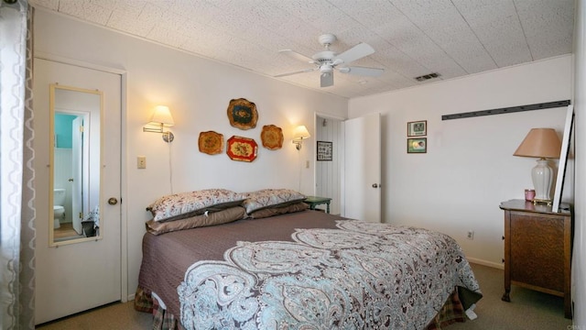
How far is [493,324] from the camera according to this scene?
2.23m

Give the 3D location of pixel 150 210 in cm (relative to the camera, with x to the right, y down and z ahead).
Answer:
(-136, 43, 264)

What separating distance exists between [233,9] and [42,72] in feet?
5.15

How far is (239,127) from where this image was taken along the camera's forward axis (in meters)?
3.38

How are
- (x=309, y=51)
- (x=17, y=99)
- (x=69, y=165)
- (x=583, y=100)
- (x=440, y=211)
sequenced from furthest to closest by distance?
(x=440, y=211), (x=309, y=51), (x=69, y=165), (x=17, y=99), (x=583, y=100)

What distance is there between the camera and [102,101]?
2443 millimetres

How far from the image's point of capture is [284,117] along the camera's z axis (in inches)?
154

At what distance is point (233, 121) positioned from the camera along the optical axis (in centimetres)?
331

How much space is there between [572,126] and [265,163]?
3207 millimetres

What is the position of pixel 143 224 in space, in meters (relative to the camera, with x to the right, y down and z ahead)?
(-1.44, 0.57, 2.65)

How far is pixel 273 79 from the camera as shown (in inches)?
148

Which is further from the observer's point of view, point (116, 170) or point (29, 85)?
point (116, 170)

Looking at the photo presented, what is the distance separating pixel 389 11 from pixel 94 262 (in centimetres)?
323

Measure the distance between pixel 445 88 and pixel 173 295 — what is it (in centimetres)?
406

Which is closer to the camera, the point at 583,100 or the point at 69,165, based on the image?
the point at 583,100

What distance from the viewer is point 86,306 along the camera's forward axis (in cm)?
237

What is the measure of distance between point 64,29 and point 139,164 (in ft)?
4.02

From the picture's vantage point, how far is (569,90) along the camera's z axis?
301cm

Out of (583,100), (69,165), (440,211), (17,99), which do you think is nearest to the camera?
(583,100)

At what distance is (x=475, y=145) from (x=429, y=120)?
690 millimetres

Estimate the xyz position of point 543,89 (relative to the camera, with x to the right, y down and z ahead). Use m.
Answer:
(2.86, -0.86, 3.15)

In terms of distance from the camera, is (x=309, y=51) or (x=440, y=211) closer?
(x=309, y=51)

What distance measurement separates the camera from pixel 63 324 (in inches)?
86.0
